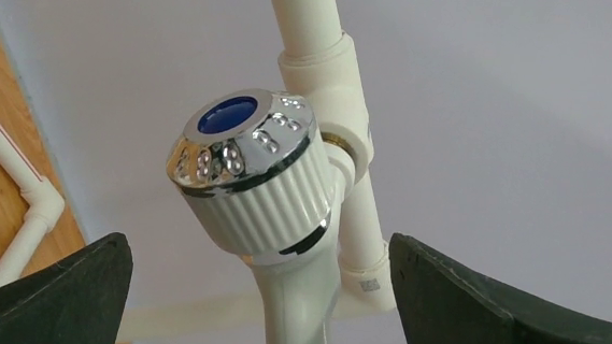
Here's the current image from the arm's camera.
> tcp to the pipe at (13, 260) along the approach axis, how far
Something like 6.4 in.
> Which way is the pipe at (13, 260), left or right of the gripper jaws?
The pipe at (13, 260)? left.
